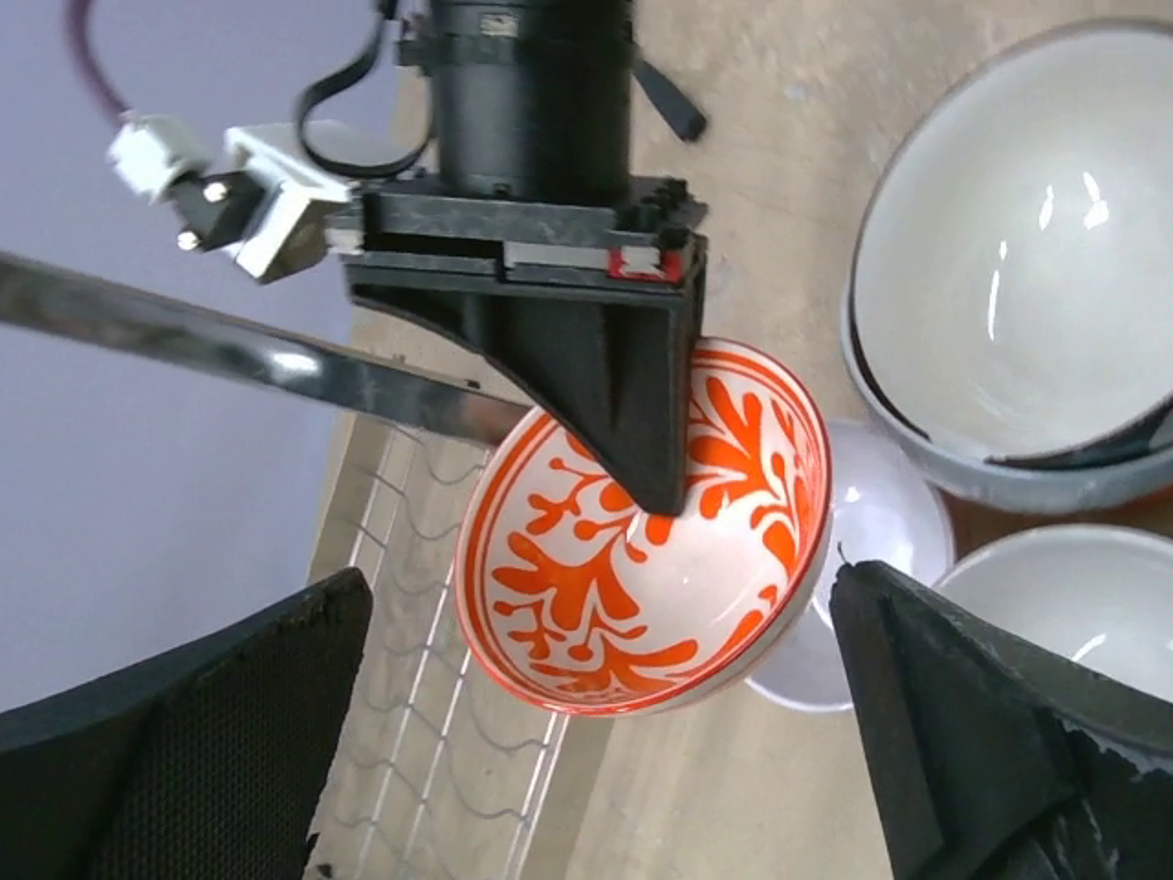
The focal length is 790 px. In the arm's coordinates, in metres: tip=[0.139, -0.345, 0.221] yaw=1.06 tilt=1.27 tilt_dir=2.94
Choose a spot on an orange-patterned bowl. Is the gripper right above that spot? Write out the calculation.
Orange-patterned bowl: at (625, 605)
Going straight down, the gripper lands at: (794, 607)
Gap right in the picture ≈ -0.069 m
Gap up in the picture ≈ 0.007 m
Picture right, in the arm's axes = (cos(yaw), sin(yaw)) = (cos(1.06), sin(1.06)) = (0.489, 0.872)
Picture up, in the arm's axes = (-sin(yaw), cos(yaw)) = (-0.872, 0.489)
Move = gap right × picture right + gap up × picture up = -0.069 × (0.489, 0.872) + 0.007 × (-0.872, 0.489) = (-0.040, -0.057) m
Goal = tip + move = (0.139, -0.345) + (-0.040, -0.057) = (0.099, -0.402) m
Distance to move = √((-0.040)² + (-0.057)²) = 0.070 m
Lined up (within 0.02 m)? 0.070 ≥ 0.02, so no
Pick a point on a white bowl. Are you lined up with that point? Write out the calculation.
White bowl: at (889, 523)
Going straight down, the gripper lands at: (794, 607)
Gap right in the picture ≈ -0.044 m (as if seen from straight overhead; perspective puts the point's pixel right of the landing spot)
Gap up in the picture ≈ 0.050 m
Picture right, in the arm's axes = (cos(yaw), sin(yaw)) = (cos(1.06), sin(1.06)) = (0.489, 0.872)
Picture up, in the arm's axes = (-sin(yaw), cos(yaw)) = (-0.872, 0.489)
Move = gap right × picture right + gap up × picture up = -0.044 × (0.489, 0.872) + 0.050 × (-0.872, 0.489) = (-0.065, -0.014) m
Goal = tip + move = (0.139, -0.345) + (-0.065, -0.014) = (0.074, -0.359) m
Distance to move = √((-0.065)² + (-0.014)²) = 0.066 m
Lined up (within 0.02 m)? 0.066 ≥ 0.02, so no
